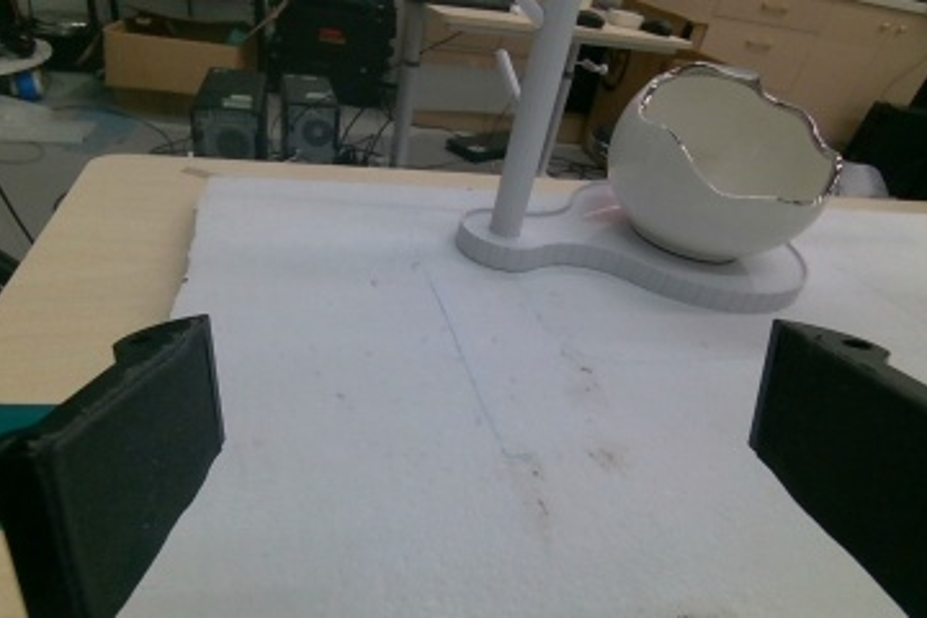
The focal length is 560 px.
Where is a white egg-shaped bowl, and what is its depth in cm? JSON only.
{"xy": [724, 163], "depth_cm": 40.3}
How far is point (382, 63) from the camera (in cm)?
260.5
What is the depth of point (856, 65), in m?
2.781
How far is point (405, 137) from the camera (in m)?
1.847
